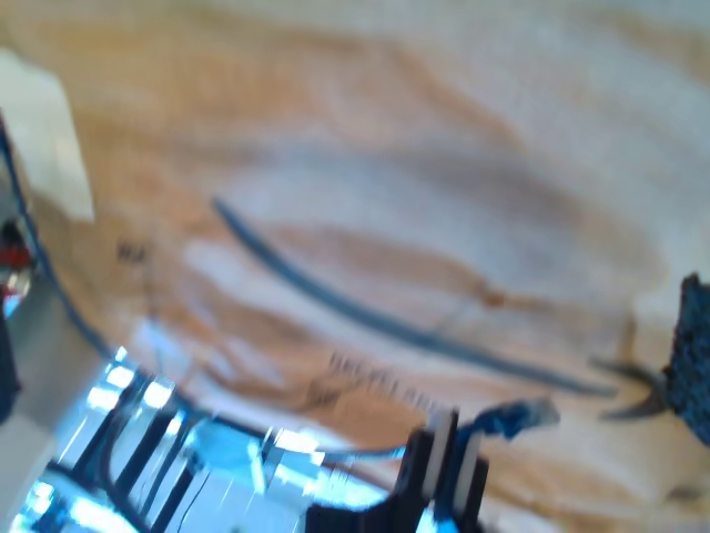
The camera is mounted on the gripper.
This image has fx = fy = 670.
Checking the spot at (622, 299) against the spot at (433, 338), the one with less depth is the spot at (622, 299).
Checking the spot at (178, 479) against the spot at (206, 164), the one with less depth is the spot at (206, 164).
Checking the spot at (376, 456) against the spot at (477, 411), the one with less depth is the spot at (477, 411).
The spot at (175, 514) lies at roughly 219.4 cm from the camera.
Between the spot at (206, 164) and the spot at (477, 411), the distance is 23.3 cm.
